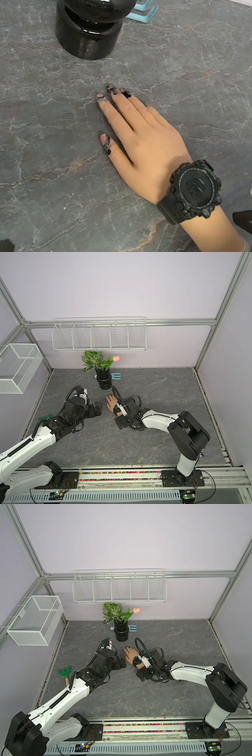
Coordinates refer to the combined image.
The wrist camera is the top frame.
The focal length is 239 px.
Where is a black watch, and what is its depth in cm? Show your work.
Location: (194, 190)
Opposite edges: (166, 219), (213, 172)
Apparent size = √((213 - 166)² + (219 - 172)²) = 66 px
True size ≈ 6.8 cm
Depth = focal length · true size / apparent size = 239 · 6.8 / 66 = 24.6 cm
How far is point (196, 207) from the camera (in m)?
0.239
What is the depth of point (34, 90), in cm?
30.4
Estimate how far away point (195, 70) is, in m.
0.412
